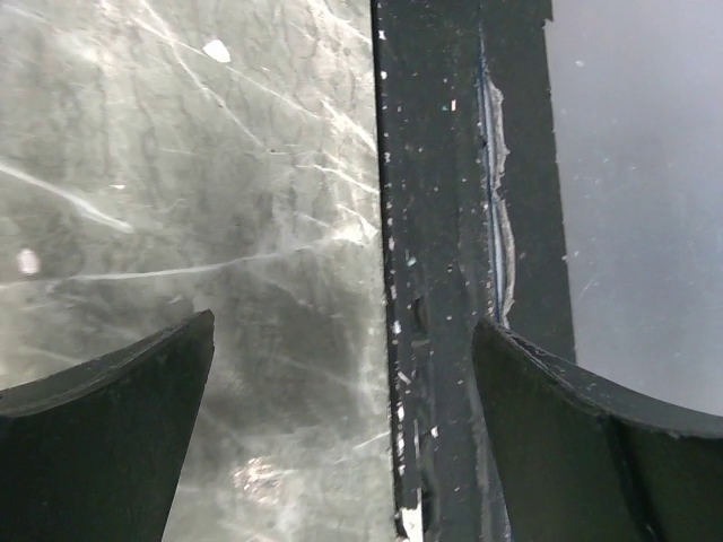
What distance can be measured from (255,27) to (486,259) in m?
0.154

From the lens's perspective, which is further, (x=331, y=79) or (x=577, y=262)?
(x=577, y=262)

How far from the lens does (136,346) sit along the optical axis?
0.365 feet

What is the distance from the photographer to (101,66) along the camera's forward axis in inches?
6.28

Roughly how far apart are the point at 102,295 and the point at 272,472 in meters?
0.092

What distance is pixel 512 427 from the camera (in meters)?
0.110

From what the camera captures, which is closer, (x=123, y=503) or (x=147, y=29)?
(x=123, y=503)

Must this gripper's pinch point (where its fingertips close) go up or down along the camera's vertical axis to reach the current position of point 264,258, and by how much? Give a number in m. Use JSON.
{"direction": "up", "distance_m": 0.024}

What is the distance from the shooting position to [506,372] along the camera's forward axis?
11.4cm

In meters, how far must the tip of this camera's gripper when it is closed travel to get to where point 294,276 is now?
0.045

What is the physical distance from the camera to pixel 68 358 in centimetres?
14.6

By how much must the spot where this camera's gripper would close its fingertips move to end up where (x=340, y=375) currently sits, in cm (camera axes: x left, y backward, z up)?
(0.2, -4.0, -2.6)

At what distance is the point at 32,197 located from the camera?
14.6cm

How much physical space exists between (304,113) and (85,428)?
153mm

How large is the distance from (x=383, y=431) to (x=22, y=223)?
0.519 feet

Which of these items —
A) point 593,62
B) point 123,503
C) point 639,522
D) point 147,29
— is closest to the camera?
point 639,522

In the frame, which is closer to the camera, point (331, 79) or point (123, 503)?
point (123, 503)

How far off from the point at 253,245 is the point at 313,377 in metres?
0.060

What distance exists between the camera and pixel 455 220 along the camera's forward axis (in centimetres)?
22.4

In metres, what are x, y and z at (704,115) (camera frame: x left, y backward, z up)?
(-0.267, -0.339, 0.123)

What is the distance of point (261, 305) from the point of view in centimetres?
17.7

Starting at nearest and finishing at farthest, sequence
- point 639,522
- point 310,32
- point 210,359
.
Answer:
point 639,522
point 210,359
point 310,32

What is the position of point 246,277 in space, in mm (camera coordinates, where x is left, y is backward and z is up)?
(45, -176, -1)

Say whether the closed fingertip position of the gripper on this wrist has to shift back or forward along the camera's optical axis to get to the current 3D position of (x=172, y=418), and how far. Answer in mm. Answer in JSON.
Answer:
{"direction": "back", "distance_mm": 33}

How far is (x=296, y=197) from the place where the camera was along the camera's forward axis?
188 millimetres

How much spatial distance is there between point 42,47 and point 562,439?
19.7cm

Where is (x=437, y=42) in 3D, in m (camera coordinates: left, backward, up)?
(-0.041, -0.230, 0.121)
